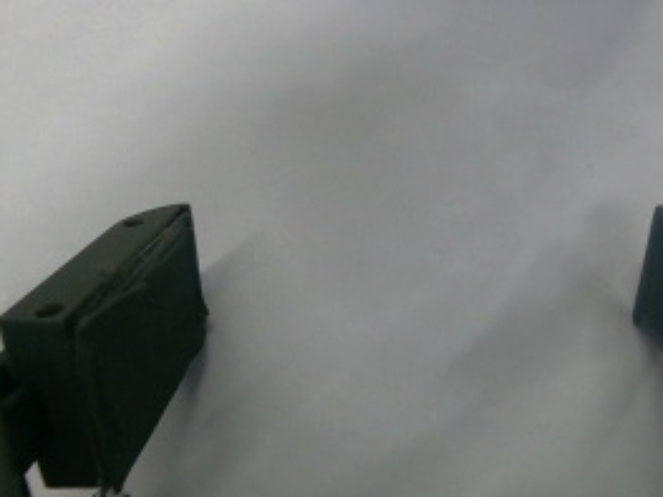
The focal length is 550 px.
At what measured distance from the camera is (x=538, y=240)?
0.343 feet

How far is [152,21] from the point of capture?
13.5 centimetres

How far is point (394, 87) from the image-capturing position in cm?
12.2

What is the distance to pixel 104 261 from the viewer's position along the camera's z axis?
0.073 meters

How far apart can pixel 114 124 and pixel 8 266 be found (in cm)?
3.7

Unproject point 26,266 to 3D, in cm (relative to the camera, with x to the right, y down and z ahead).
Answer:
(-5.3, 0.3, 10.1)

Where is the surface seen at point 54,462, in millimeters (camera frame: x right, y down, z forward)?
(-31, 24, 65)

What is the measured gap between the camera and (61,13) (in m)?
0.137

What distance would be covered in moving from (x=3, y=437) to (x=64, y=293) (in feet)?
0.057

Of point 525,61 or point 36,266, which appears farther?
point 525,61

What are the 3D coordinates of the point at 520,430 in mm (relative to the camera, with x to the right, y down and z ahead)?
(32, 31, 90)

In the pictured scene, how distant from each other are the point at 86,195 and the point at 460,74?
8.2 cm

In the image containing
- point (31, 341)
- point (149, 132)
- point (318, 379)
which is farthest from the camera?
point (149, 132)

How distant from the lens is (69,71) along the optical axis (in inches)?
5.08

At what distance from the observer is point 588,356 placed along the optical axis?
9.4 centimetres

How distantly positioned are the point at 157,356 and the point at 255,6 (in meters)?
0.094

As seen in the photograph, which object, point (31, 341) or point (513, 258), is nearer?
point (31, 341)

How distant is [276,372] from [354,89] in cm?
6.4

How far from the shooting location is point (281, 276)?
10.5 cm

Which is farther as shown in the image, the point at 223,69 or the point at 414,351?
the point at 223,69

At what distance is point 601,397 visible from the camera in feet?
0.299

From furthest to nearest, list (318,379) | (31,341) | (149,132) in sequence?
(149,132) → (318,379) → (31,341)

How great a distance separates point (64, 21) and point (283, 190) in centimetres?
7.3
